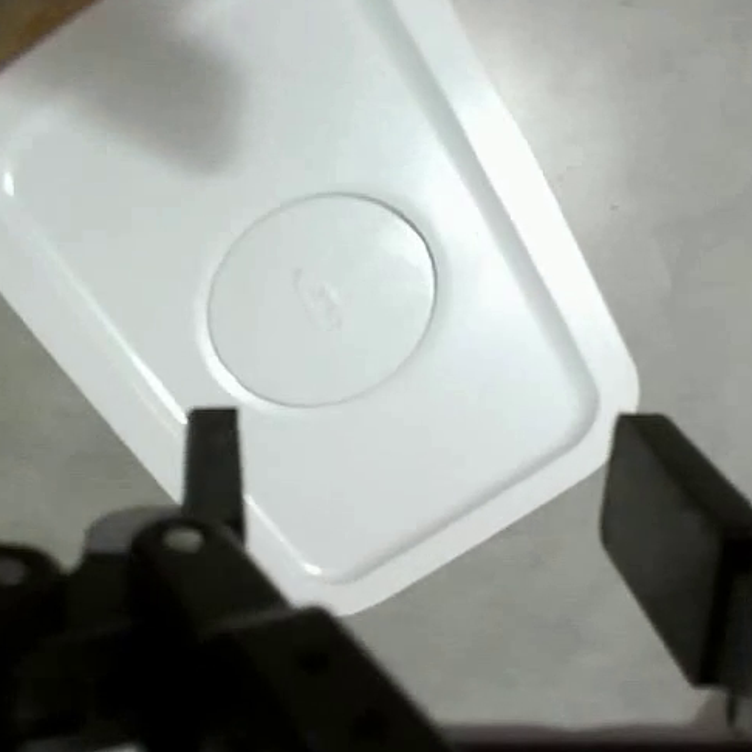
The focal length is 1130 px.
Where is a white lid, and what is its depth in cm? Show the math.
Pixel: (325, 297)
Endpoints: (97, 405), (512, 122)
Span in pixels = √((512 − 97)² + (405 − 122)²) = 502 px
Real span ≈ 10.6 cm
Depth = focal length × real span / span in pixels = 1130 × 10.6 / 502 = 23.9 cm
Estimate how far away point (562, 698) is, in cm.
56.8
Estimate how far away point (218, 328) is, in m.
0.246
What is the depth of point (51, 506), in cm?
46.1
